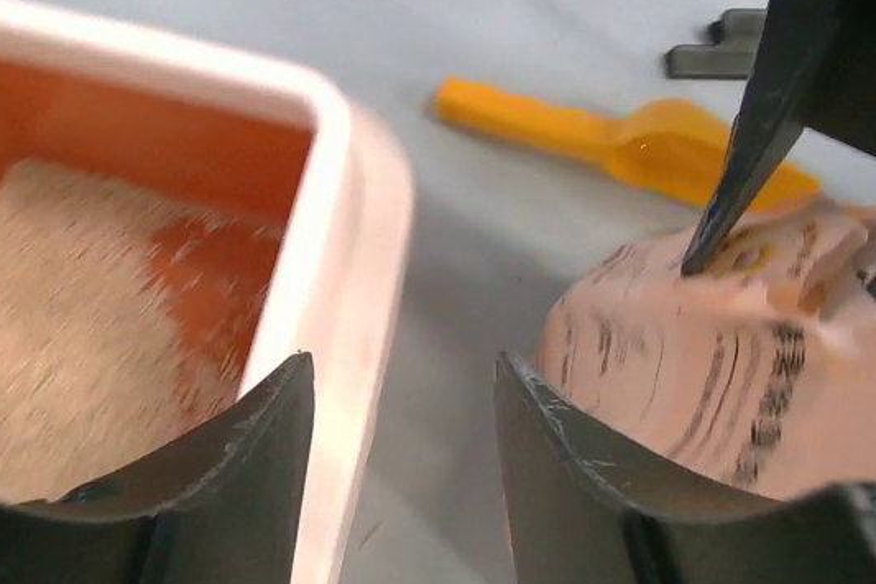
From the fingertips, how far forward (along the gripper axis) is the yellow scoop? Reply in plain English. Still 22.1 cm.
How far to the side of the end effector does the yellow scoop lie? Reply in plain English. Roughly 15.6 cm to the right.
